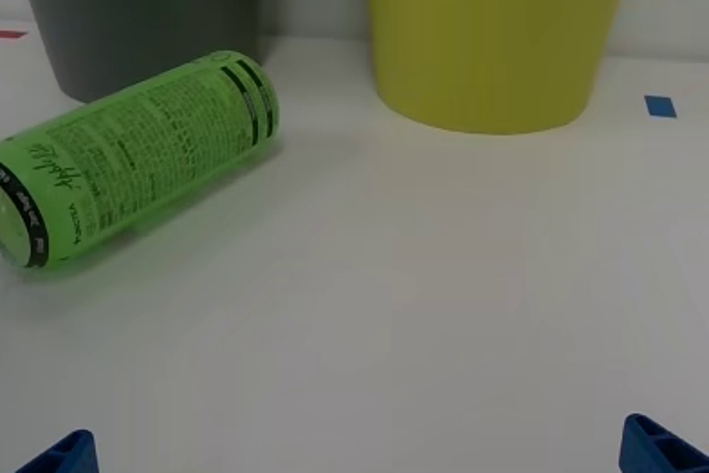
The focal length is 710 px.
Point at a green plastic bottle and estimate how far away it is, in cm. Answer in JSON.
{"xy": [51, 194], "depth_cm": 30.7}
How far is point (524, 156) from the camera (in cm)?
44.6
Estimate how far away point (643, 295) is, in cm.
33.1
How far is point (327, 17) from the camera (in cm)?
62.1
